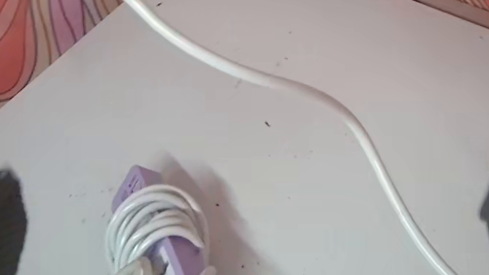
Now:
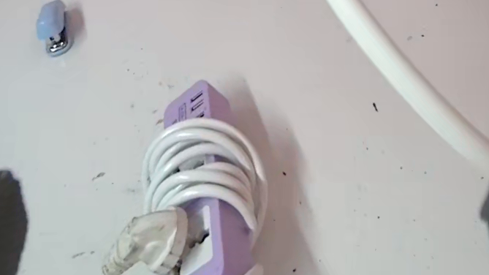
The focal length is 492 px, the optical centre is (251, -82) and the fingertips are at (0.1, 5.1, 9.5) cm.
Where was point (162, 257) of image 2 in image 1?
out of view
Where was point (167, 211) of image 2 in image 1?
[133, 262]
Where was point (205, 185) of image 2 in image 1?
[156, 231]
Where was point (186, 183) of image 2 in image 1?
[141, 238]
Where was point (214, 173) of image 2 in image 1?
[160, 220]
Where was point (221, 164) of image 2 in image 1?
[164, 213]
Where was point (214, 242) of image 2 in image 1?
[173, 265]
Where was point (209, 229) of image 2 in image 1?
[167, 259]
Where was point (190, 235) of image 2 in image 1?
[155, 273]
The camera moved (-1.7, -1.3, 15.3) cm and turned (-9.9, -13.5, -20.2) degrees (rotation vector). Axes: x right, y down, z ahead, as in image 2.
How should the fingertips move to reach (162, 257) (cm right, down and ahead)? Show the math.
Match in image 1: out of view, so can't triangulate
Depth by eye ≈ 29.2 cm
Right of the camera ≈ -5.3 cm
Down from the camera ≈ 18.8 cm
Offset = (right, down, depth) − fingertips = (-5.3, 18.8, 29.2) − (0.1, 5.1, 9.5) = (-5.4, 13.7, 19.7) cm
Would closing now pinch that exact spot? no
